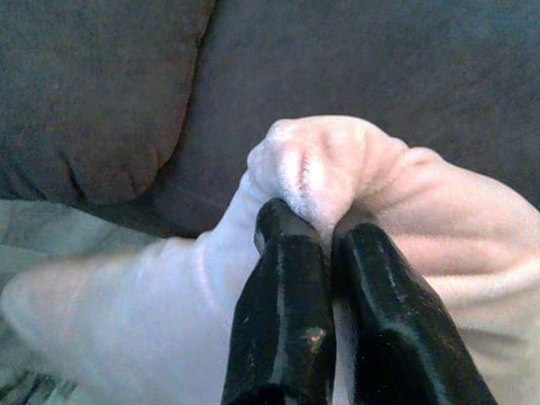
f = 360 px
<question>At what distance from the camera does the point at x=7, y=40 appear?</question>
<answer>21.0 cm</answer>
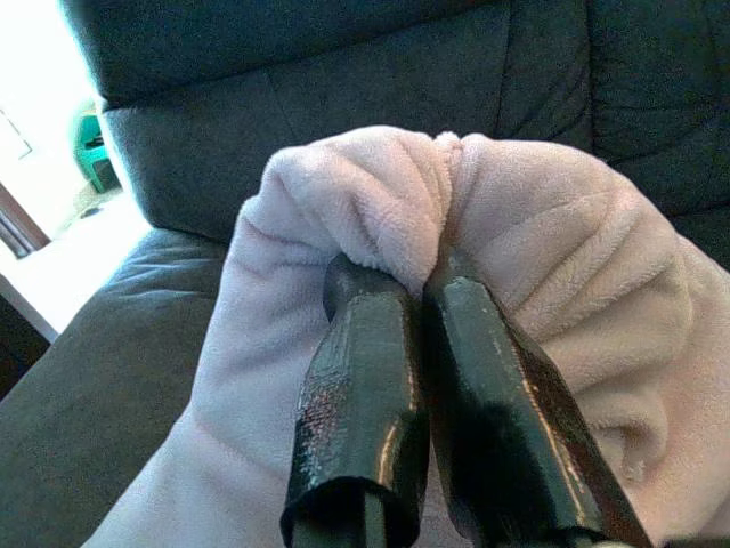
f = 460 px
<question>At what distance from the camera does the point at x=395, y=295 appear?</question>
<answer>7.2 cm</answer>
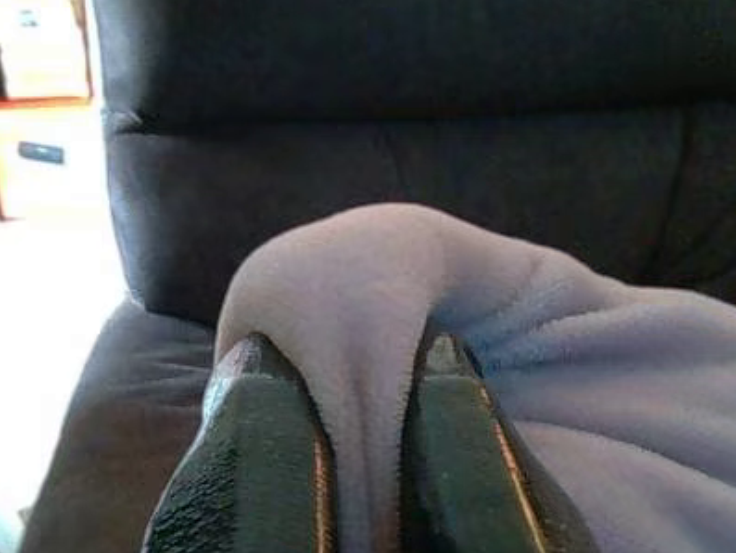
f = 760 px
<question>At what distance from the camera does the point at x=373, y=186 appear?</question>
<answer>70.7 cm</answer>
